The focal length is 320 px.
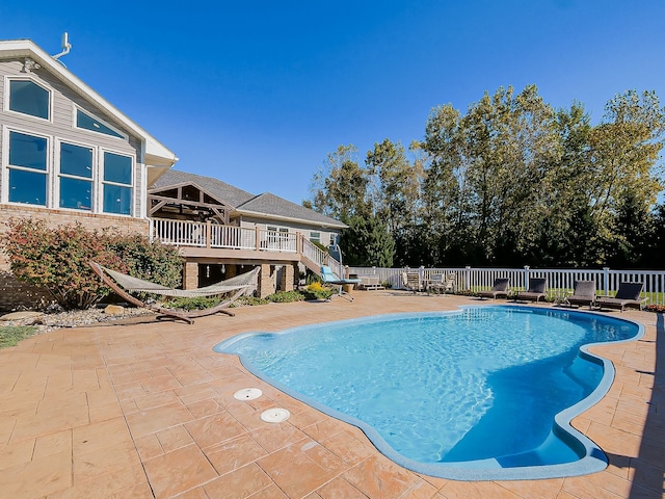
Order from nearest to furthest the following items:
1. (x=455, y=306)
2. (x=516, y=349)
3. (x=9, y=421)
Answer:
(x=9, y=421) < (x=516, y=349) < (x=455, y=306)

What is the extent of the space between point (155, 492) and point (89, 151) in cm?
1186

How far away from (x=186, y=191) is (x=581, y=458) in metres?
15.9

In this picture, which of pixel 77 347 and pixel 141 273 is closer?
pixel 77 347

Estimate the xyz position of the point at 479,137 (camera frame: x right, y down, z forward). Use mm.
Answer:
(10428, -7922, 22781)

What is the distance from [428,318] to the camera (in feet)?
33.9

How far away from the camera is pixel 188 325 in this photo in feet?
25.5

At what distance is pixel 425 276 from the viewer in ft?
56.7

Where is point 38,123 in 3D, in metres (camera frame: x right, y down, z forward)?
(-8.87, -3.82, 9.71)

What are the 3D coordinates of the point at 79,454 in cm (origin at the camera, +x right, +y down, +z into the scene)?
(-204, 165, 259)

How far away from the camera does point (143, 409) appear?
11.2 ft

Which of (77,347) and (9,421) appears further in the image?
(77,347)

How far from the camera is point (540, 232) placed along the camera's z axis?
19.3 m

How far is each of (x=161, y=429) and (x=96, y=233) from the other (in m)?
8.21

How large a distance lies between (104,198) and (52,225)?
166cm

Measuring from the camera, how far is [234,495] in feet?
6.95

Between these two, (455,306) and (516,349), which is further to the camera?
(455,306)

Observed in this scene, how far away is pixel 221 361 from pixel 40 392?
84.0 inches

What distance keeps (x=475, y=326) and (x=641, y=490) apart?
7.41 m

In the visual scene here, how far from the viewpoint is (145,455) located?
2580mm

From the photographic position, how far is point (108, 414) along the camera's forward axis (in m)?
3.29

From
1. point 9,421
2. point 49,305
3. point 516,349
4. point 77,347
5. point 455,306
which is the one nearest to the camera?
point 9,421

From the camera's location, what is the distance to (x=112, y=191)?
10.9 m
